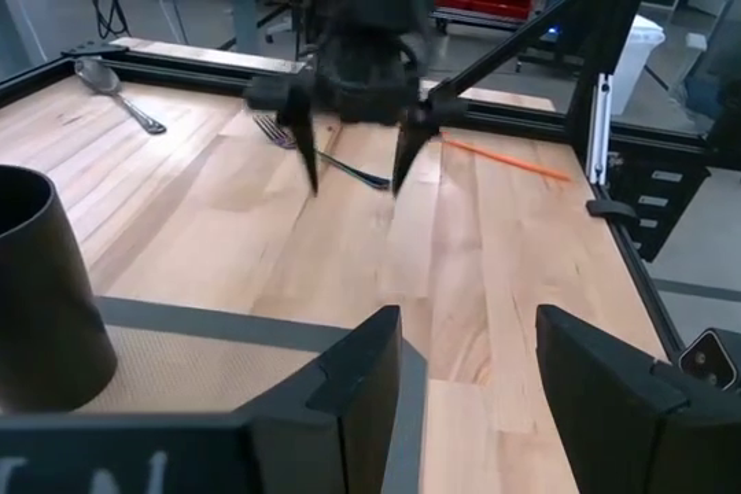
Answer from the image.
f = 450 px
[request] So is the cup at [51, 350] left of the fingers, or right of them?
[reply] Left.
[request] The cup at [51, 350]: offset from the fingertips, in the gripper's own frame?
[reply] 21.5cm left, 7.6cm down, 10.7cm forward.
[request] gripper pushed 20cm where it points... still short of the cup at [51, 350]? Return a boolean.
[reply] False
